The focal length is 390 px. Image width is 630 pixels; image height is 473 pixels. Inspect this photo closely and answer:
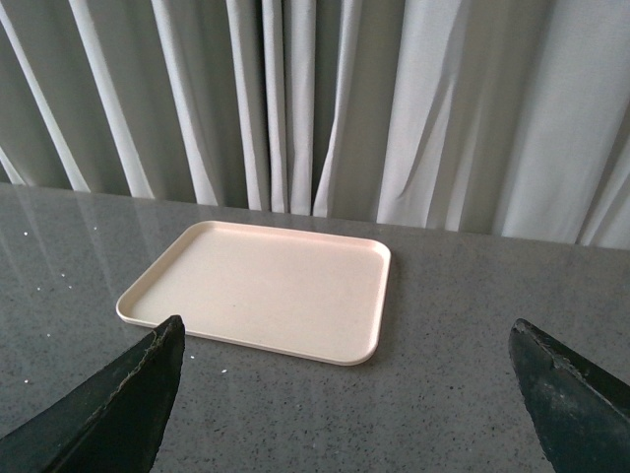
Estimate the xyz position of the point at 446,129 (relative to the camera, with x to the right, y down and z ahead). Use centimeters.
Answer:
(16.9, -14.4, 50.4)

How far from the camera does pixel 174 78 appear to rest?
0.565m

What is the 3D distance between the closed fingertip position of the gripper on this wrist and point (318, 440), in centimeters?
26.7

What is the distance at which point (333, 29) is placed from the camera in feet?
1.629

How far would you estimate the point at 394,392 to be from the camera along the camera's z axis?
0.365 m

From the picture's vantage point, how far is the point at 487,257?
551 millimetres

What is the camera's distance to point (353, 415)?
0.345 metres

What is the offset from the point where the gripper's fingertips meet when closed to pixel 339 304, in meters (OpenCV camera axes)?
(0.020, 0.052, 0.369)

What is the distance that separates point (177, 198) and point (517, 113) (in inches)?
22.75

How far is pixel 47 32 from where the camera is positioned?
0.606m

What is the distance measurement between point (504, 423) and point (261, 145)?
1.571ft

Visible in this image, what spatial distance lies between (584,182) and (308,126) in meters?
0.374

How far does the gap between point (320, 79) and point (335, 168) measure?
0.424ft

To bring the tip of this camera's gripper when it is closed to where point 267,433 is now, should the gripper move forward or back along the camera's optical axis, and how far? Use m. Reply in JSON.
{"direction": "forward", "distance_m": 0.231}

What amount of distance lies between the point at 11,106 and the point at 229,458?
28.79 inches

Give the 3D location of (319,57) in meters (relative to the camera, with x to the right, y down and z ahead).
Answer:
(0.005, -0.244, 0.519)

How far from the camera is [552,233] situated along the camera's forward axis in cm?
56.1

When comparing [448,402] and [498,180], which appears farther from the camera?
[498,180]

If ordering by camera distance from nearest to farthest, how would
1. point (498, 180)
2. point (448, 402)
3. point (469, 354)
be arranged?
point (448, 402) → point (469, 354) → point (498, 180)

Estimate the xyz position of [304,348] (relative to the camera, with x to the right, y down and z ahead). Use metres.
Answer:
(-0.011, 0.112, 0.411)

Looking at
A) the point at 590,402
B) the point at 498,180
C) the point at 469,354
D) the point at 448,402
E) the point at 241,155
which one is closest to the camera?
the point at 590,402

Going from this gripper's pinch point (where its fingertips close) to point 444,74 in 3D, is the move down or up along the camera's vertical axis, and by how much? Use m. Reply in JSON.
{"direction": "up", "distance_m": 0.220}

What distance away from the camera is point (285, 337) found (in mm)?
424

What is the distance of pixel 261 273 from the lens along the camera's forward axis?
523 mm

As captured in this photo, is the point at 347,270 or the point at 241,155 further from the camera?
the point at 241,155

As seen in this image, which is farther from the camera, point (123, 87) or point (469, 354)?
point (123, 87)

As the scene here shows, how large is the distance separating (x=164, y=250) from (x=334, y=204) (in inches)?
10.69
